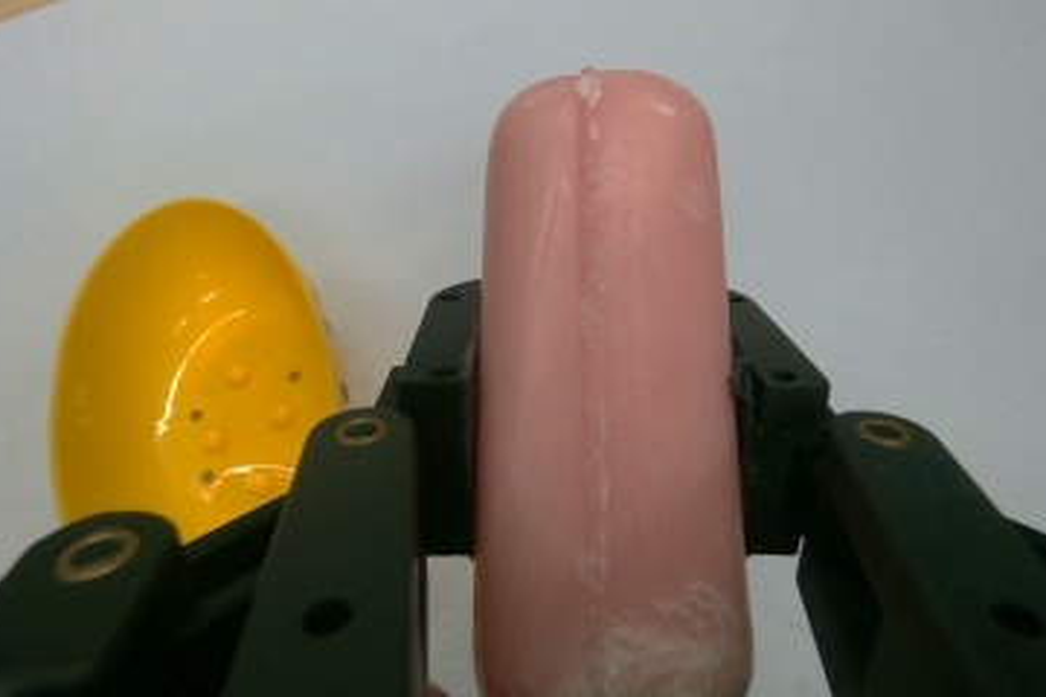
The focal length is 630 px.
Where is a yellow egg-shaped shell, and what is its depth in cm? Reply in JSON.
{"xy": [193, 373], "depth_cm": 19.8}
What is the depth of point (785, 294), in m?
0.236
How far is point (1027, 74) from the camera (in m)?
0.275
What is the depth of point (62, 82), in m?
0.275
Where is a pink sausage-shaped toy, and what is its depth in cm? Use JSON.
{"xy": [599, 187], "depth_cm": 8.6}
